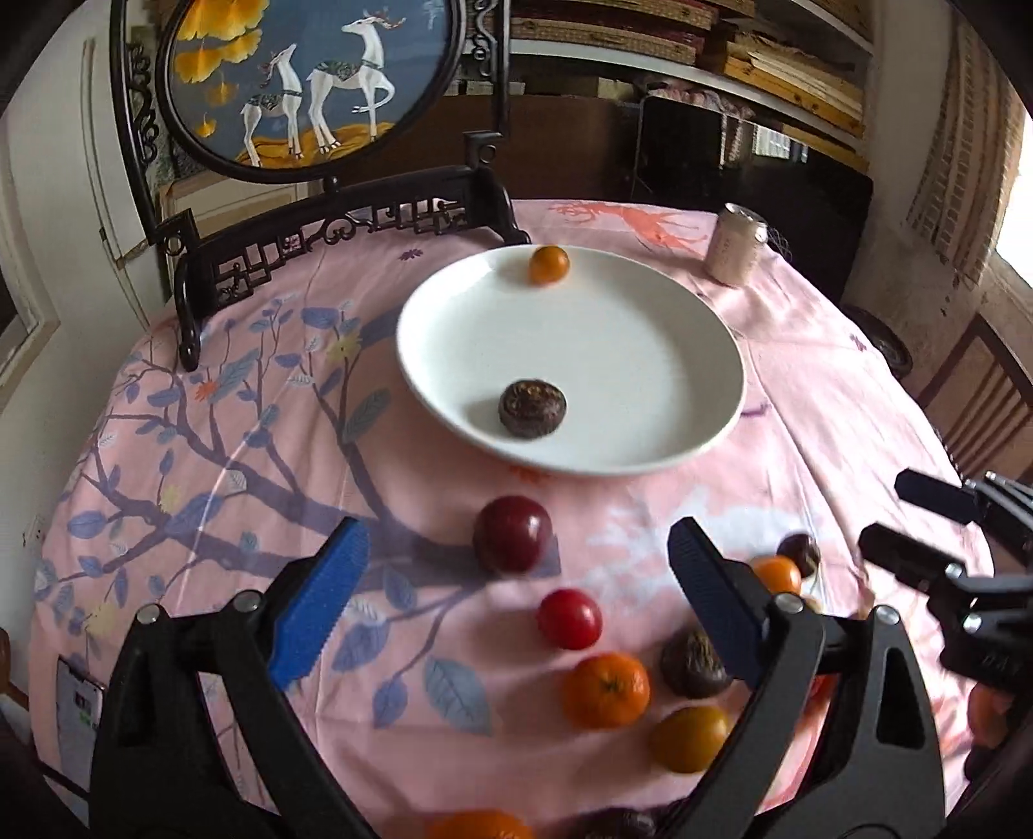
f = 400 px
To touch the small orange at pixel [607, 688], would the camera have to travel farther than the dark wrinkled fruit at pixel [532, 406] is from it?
No

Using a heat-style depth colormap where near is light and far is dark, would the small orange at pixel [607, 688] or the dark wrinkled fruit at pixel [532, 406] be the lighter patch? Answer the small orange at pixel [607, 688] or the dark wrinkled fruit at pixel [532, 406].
The small orange

